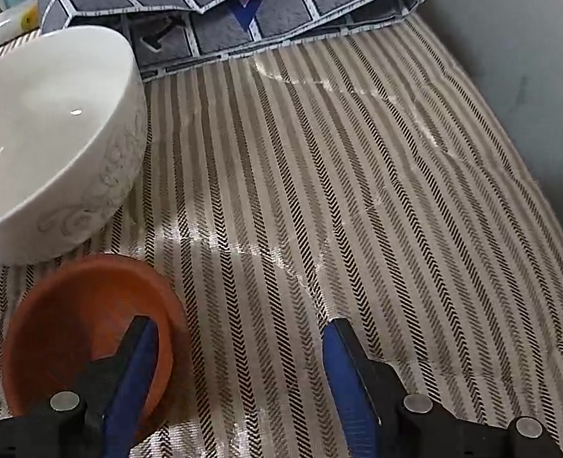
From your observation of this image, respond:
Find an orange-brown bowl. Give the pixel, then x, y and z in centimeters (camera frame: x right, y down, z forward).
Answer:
(79, 315), at (-7.5, 3.3, 13.1)

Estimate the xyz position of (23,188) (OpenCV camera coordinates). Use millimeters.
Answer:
(-128, -21, 165)

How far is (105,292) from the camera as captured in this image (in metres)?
0.131

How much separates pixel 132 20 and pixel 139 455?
9.52 inches

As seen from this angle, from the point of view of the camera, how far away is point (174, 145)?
0.190 metres

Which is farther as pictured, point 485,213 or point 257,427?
point 485,213

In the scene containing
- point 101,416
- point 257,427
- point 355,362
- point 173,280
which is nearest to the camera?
point 101,416

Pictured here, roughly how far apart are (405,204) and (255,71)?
117 mm

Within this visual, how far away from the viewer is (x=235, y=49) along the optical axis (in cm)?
22.3

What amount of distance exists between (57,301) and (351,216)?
122 mm

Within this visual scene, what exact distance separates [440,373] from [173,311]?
0.320 ft

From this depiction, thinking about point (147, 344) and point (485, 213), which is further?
point (485, 213)

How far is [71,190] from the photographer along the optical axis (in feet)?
0.379

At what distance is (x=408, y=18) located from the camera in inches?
9.37

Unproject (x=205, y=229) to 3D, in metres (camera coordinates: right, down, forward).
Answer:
(-0.032, 0.000, 0.165)

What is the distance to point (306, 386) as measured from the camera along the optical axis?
13.1 cm

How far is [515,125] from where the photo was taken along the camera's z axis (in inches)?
12.81

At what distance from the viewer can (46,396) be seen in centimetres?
11.1
